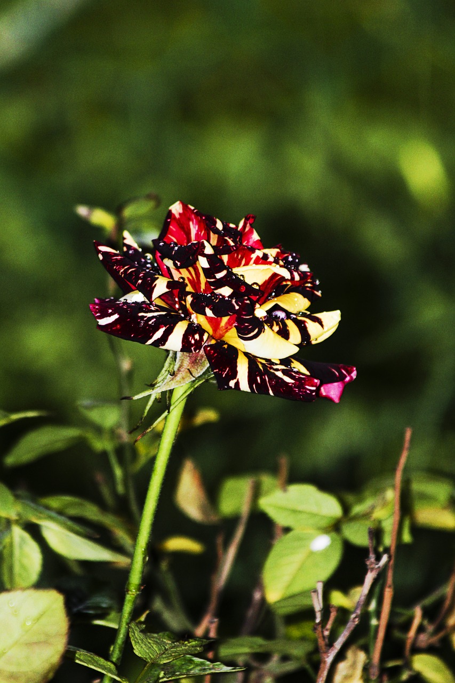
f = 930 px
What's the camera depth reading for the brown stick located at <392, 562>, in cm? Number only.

32

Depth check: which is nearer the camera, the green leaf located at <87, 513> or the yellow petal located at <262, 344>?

yellow petal

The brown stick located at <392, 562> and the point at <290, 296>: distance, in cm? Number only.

10

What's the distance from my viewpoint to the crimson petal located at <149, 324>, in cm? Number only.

28

